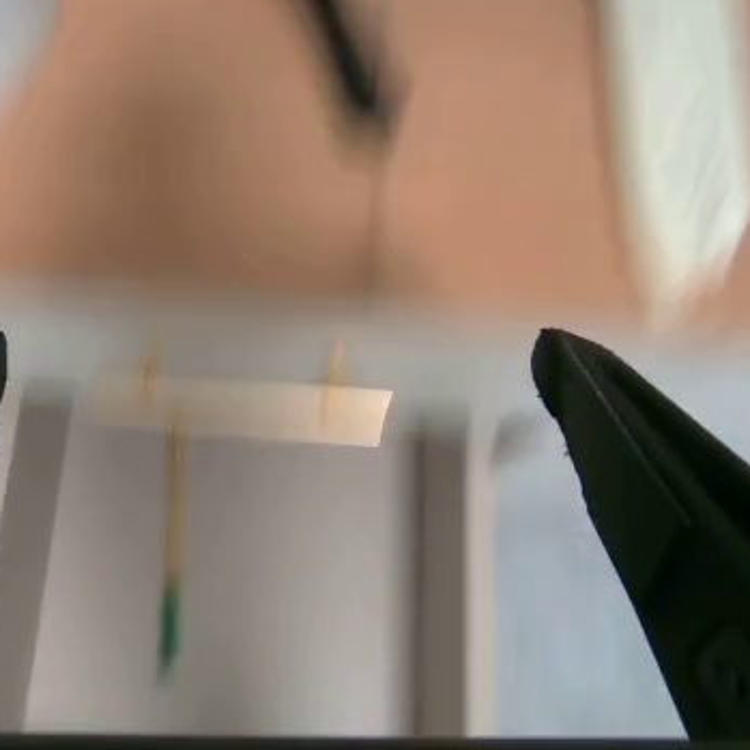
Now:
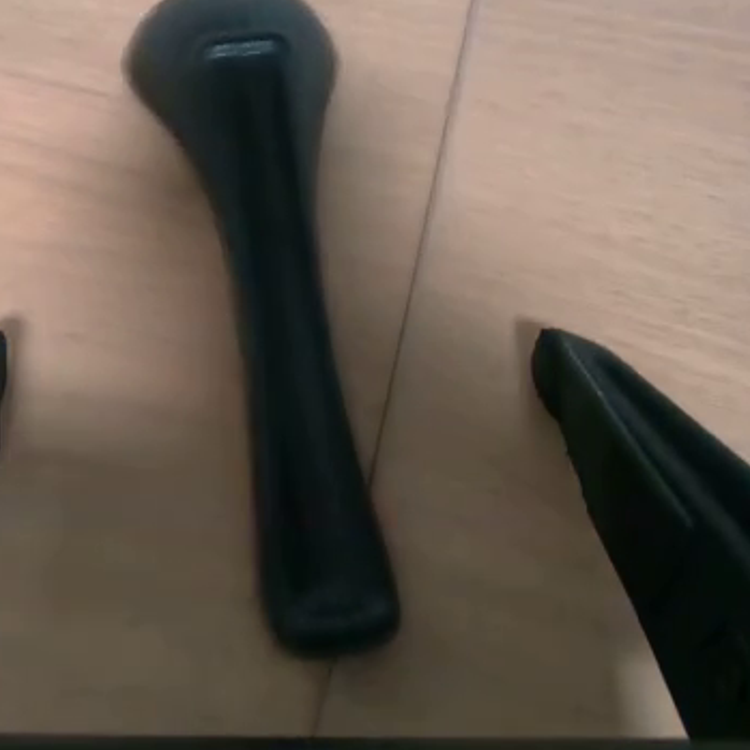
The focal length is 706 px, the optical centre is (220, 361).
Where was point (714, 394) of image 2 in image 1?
[537, 24]
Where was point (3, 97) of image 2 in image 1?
out of view
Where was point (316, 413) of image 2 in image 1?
[341, 57]
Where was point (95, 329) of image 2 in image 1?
[214, 53]
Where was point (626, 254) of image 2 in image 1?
out of view
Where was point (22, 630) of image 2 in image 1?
[224, 186]
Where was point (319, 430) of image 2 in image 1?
[344, 64]
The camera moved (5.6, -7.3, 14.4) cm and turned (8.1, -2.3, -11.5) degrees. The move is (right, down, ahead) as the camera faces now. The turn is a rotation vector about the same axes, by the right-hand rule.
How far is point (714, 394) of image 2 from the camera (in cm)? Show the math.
In image 1: (537, 24)
Lens distortion: small
With the camera's turn undone = (537, 24) rotated by (-8.1, 2.3, 11.5) degrees = (605, 203)
Shift in y = 203 - 394 = -191 px
Pixels from centre = 203 - 361 = -158 px
Depth = (focal length * move down - pixels from centre * move ahead) / shift = (706 * (-7.3) - (-158) * 14.4) / (-191) = (-5153.8 - (-2275.2)) / (-191) = -2878.6 / (-191) = 15.1 cm
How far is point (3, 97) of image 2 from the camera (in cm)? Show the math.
In image 1: out of view, so can't triangulate
Estimated depth: about 17.1 cm
